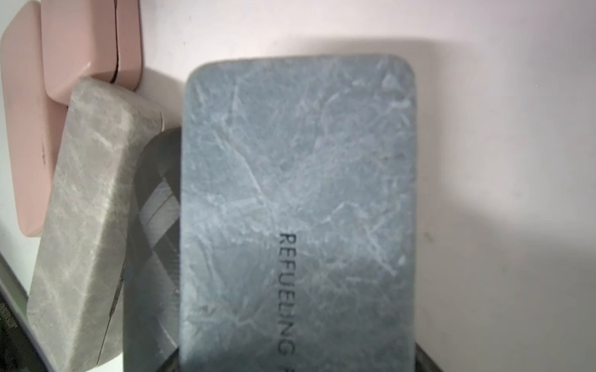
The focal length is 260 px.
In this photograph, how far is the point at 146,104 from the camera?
0.138 meters

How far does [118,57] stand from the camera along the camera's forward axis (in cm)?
16.1

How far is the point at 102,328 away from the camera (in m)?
0.146

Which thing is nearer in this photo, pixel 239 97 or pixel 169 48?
pixel 239 97

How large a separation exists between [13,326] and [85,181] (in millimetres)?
239

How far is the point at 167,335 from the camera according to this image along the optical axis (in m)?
0.100

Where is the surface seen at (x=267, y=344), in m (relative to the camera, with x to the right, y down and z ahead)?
(-0.009, 0.042, 0.072)

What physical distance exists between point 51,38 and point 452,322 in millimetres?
273

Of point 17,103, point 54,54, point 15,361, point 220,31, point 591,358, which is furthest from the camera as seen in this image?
point 15,361

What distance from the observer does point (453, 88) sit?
93mm

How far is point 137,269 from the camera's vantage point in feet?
0.362

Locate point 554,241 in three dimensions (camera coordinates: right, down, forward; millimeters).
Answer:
(77, 16, 79)

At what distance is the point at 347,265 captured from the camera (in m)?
0.071

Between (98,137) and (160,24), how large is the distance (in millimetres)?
76

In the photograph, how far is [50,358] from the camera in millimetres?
151

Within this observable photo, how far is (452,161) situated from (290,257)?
0.064 m

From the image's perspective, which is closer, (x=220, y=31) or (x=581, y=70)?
(x=581, y=70)
